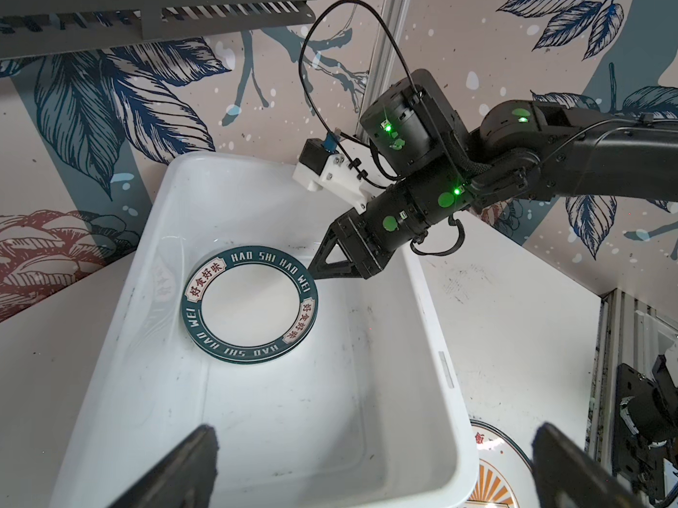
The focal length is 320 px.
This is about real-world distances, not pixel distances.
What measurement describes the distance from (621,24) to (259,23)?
1.866ft

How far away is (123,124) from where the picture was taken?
45.1 cm

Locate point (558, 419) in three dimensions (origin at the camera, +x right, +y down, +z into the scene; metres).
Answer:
(0.340, 0.240, 0.470)

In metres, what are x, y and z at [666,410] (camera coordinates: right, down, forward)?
(0.461, 0.207, 0.412)

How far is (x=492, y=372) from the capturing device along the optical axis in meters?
0.502

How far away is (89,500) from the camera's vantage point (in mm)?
242

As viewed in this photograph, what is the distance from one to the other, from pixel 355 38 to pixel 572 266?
0.698 m

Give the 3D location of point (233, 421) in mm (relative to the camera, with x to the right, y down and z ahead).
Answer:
(-123, 186, 405)

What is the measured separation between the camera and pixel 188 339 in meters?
0.452

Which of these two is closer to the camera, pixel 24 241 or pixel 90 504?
pixel 90 504

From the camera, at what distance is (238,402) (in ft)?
1.376

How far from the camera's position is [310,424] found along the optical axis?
41.5 centimetres

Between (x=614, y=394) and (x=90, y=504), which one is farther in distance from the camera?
(x=614, y=394)

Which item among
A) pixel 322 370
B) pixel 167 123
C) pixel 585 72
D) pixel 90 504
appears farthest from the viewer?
pixel 585 72

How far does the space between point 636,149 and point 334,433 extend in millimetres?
410

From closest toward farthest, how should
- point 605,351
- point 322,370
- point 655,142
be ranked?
point 655,142 → point 322,370 → point 605,351

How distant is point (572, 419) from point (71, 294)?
29.30 inches

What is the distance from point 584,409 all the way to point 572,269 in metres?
0.358

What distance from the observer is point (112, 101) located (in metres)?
0.427

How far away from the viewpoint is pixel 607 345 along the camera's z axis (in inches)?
22.97

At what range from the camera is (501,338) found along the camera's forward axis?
0.546 m

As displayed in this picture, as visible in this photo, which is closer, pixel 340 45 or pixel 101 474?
pixel 101 474

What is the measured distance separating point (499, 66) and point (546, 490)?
0.734 meters
